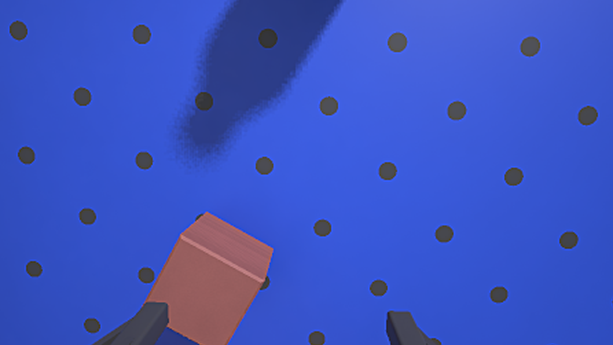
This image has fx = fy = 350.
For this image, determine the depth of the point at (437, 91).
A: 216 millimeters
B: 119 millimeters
A: 216 millimeters
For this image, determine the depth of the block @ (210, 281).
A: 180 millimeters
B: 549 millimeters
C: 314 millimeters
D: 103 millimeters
A: 180 millimeters
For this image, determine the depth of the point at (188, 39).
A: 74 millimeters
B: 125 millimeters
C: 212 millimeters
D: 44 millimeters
C: 212 millimeters
